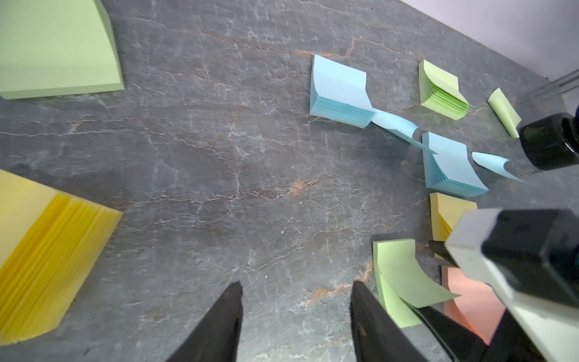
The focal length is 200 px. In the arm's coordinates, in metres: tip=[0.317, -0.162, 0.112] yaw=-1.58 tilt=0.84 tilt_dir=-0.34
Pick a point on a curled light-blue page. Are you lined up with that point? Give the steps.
Curled light-blue page: at (495, 163)
Going straight down, the gripper lands at: (255, 272)
Gap right in the picture ~ 0.380 m
Gap up in the picture ~ 0.142 m
Picture right, in the arm's axes = (cos(yaw), sin(yaw)) = (cos(-1.58), sin(-1.58)) = (-0.009, -1.000)
Picture up, in the arm's axes = (-sin(yaw), cos(yaw)) = (1.000, -0.009)
Move = gap right * picture right + gap up * picture up = 0.380 * (-0.009, -1.000) + 0.142 * (1.000, -0.009) = (0.139, -0.381) m
New position = tip + move = (0.317, -0.162) + (0.139, -0.381) = (0.456, -0.543) m
Distance to move = sqrt(0.139**2 + (-0.381)**2) = 0.406 m
Lined up (within 0.02 m)? 0.406 >= 0.02, so no
